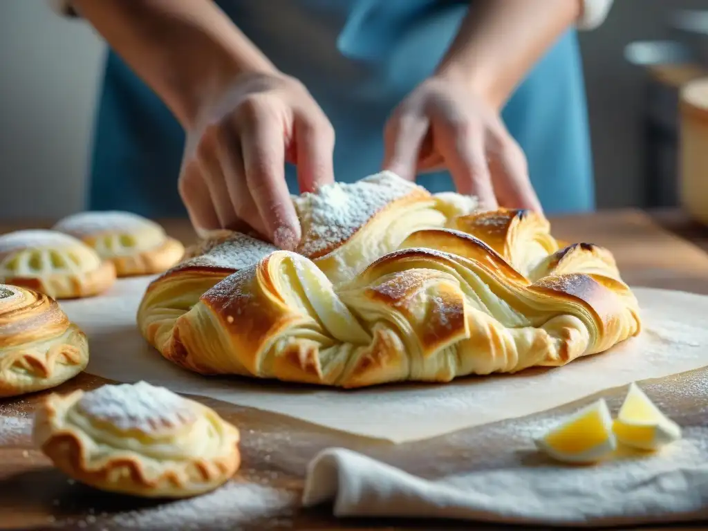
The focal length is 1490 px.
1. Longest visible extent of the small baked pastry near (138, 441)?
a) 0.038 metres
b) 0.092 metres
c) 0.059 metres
b
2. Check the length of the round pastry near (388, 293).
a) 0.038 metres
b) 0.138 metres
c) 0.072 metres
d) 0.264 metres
d
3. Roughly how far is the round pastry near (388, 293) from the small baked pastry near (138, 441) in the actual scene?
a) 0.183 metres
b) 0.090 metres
a
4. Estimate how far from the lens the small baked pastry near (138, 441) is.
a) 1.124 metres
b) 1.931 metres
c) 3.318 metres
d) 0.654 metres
d
